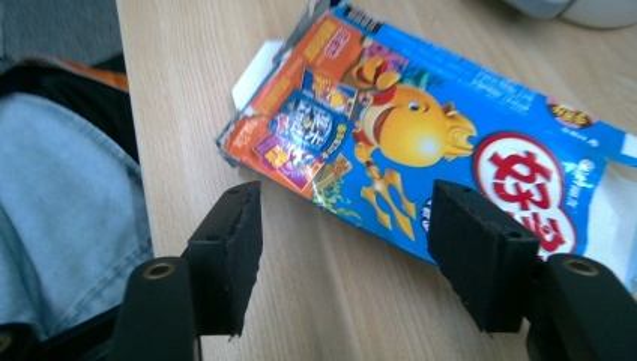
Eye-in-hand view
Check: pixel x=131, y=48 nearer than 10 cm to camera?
No.
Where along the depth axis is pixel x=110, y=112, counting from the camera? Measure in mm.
Roughly 242 mm.
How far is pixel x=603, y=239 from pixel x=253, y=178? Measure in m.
Roughly 0.175 m.
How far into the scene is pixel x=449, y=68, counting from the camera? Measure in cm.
Roughly 16.1 cm.
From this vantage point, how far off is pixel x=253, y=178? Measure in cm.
Roughly 16.8 cm.
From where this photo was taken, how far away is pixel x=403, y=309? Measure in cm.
Roughly 15.3 cm.
